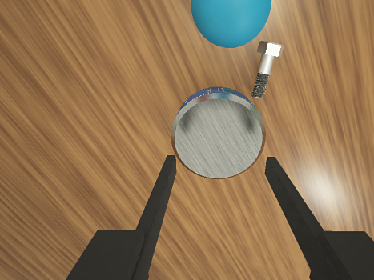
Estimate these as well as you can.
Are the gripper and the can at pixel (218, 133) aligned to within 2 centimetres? Yep.
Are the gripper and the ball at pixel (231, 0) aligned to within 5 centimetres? Nope.
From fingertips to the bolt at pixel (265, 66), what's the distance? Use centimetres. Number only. 9.3
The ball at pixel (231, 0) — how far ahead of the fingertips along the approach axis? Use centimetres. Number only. 1.1
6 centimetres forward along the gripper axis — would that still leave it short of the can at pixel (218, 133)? Nope.
